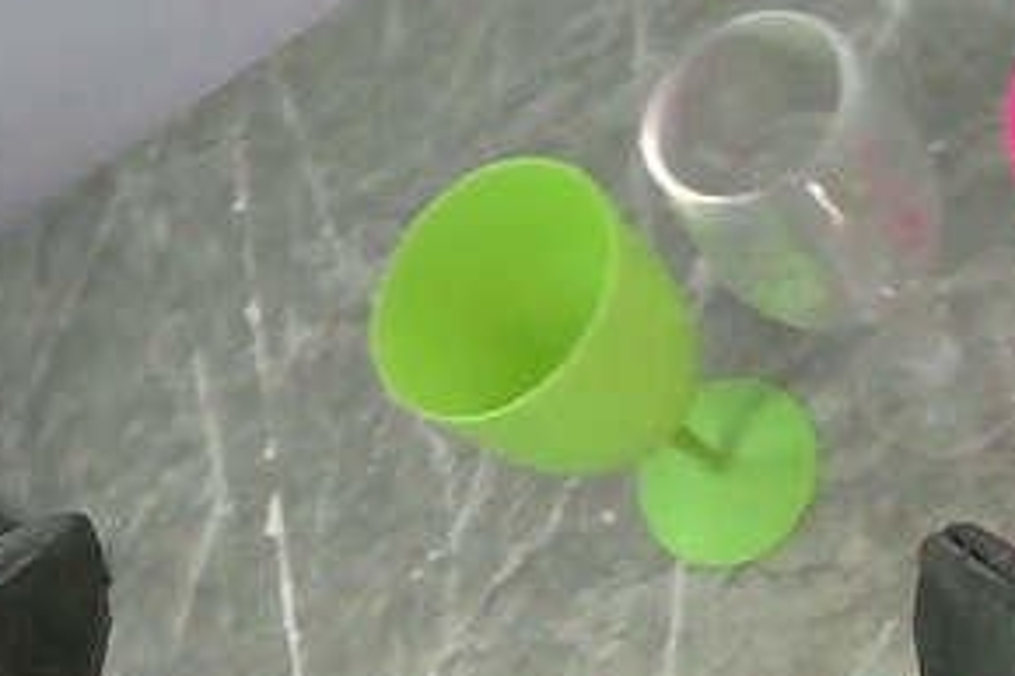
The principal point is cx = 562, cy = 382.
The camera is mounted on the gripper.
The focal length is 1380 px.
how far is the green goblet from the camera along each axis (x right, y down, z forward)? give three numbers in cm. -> (-1.0, -2.0, 45.2)
